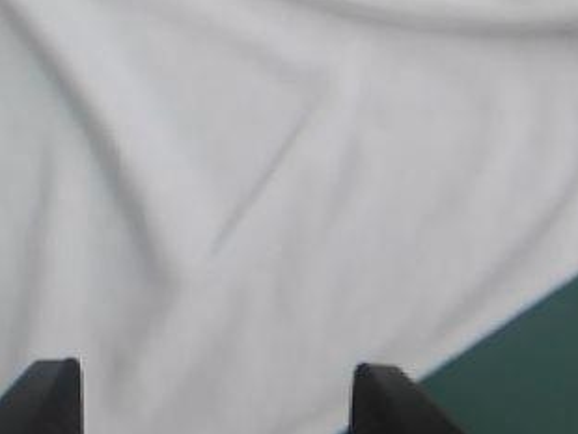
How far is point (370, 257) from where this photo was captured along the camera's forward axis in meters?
0.331

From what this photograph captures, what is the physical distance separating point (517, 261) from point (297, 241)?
7.6 centimetres

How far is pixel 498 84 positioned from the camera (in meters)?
0.345

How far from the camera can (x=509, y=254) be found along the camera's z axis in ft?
1.080

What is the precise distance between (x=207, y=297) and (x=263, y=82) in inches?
3.30

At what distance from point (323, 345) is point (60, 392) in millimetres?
224

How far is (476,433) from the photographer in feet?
1.041

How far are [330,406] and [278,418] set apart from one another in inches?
0.72

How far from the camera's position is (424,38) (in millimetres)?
351

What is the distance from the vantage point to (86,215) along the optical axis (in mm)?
339

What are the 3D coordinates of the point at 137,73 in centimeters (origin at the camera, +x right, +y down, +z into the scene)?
(-5.9, -5.6, 35.1)

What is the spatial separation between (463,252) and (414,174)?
3.3 centimetres

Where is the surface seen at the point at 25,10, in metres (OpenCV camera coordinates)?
(-0.106, -0.083, 0.360)

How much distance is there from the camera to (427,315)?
0.326 m

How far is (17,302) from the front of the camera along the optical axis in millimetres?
333

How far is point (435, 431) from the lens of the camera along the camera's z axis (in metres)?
0.102

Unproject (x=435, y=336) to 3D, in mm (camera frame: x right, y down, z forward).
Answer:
(50, 41, 324)

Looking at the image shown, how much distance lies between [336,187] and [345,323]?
4.9 centimetres
